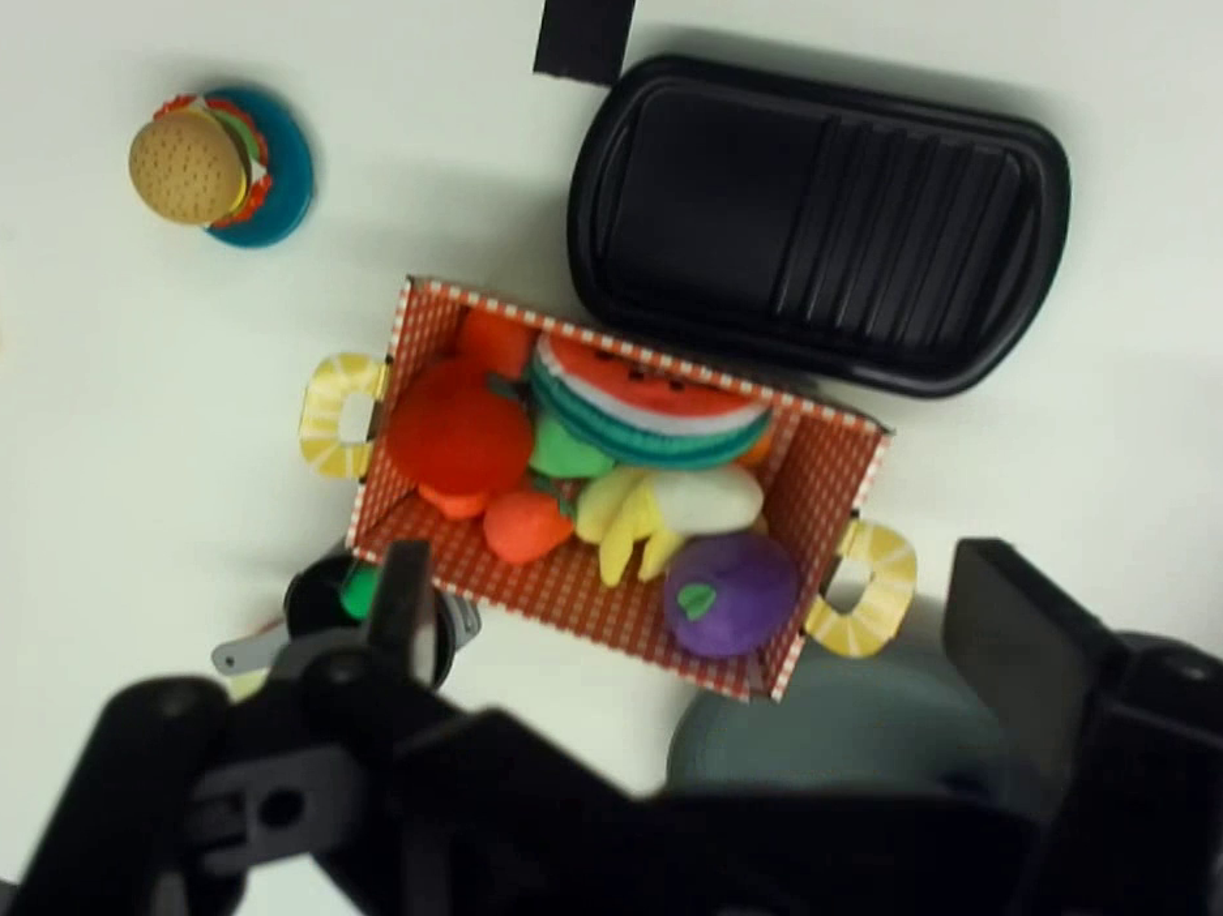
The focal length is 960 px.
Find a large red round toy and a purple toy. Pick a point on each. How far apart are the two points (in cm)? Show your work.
Large red round toy: pixel (462, 426), depth ≈ 51.7 cm
Purple toy: pixel (734, 595), depth ≈ 51.8 cm
Difference across the image ≈ 17.3 cm
Depth difference = 51.8 − 51.7 = 0.1 cm
Total distance = √(difference across the image² + depth difference²) = √(17.3² + 0.1²) = 17.3 cm
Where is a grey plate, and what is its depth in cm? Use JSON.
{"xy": [825, 735], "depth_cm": 66.9}
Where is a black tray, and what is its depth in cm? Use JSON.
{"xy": [705, 185], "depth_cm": 55.2}
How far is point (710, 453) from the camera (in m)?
0.50
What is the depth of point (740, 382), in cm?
49.3
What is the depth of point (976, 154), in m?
0.51
